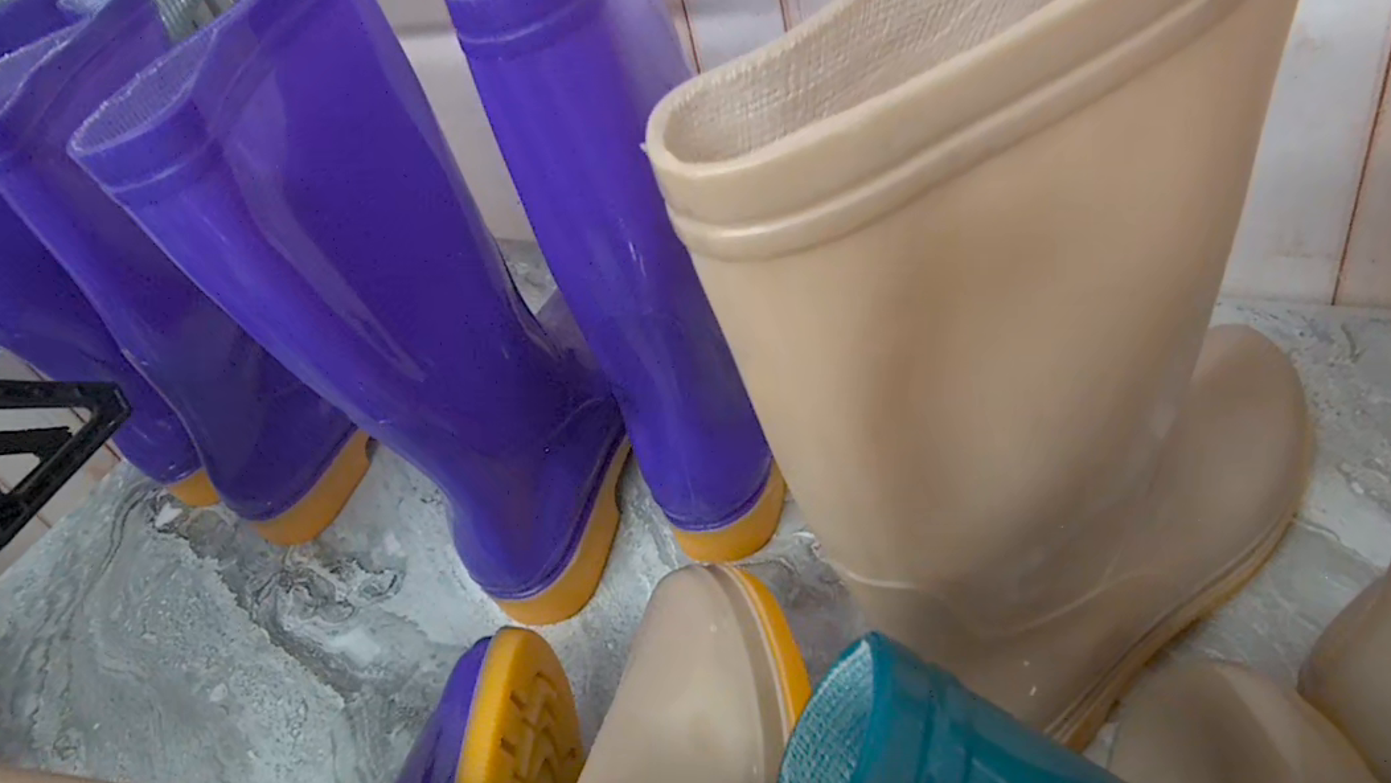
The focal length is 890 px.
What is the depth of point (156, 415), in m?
0.54
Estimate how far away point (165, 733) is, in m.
0.48
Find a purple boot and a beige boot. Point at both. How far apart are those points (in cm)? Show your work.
Purple boot: pixel (266, 148), depth ~ 30.6 cm
Beige boot: pixel (953, 181), depth ~ 15.6 cm
Gap in the image plane ~ 20.1 cm
Depth gap = 30.6 - 15.6 = 15.0 cm
Total distance = sqrt(gap in the image plane**2 + depth gap**2) = sqrt(20.1**2 + 15.0**2) = 25.1 cm
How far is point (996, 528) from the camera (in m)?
0.23
